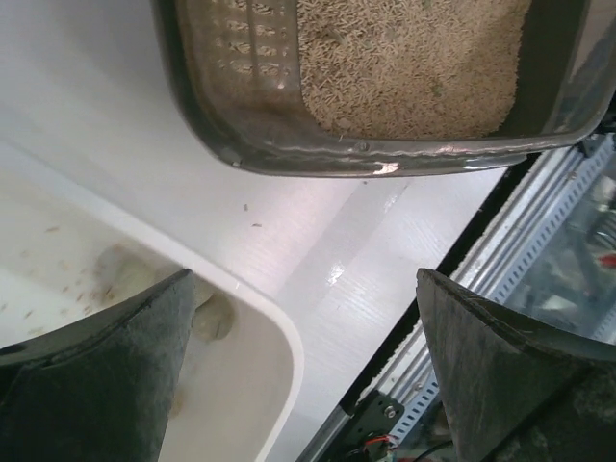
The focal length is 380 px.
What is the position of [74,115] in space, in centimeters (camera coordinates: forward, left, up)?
(22.6, 14.4, 7.1)

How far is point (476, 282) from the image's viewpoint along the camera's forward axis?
1.576 feet

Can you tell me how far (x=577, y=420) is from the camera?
62mm

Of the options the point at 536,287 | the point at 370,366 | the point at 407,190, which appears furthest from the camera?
the point at 536,287

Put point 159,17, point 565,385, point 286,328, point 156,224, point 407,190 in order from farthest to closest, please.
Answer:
point 407,190 → point 156,224 → point 286,328 → point 159,17 → point 565,385

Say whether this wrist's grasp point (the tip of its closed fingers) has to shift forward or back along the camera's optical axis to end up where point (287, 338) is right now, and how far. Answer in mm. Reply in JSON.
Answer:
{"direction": "forward", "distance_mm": 94}

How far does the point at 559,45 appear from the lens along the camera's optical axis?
1.090ft

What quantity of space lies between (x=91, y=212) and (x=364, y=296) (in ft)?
0.94

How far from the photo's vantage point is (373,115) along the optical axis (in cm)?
30.8

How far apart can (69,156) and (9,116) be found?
0.04 metres

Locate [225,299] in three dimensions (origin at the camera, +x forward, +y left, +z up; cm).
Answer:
(30.8, 7.0, -5.6)

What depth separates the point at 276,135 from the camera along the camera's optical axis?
0.21 metres

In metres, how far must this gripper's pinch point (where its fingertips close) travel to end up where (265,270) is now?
0.18

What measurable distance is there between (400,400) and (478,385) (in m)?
0.43

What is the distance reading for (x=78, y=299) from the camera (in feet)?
0.85

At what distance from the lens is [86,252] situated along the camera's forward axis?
25.2 centimetres

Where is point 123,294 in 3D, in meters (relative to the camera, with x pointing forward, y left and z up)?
(0.269, 0.135, -0.045)

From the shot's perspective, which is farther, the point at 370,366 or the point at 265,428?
the point at 370,366

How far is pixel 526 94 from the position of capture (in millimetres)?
360

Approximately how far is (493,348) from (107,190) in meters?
0.24

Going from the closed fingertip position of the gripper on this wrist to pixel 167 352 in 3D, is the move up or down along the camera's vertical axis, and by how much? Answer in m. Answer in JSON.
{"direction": "down", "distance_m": 0.020}

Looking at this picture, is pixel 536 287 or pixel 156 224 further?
pixel 536 287

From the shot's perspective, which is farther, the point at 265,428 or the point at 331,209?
the point at 331,209

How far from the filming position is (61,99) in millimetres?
220

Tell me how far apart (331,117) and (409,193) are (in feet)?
0.44

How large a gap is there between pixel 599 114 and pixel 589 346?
0.32 meters

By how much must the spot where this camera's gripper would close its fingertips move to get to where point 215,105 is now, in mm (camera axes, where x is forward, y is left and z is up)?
(39, 46, 82)
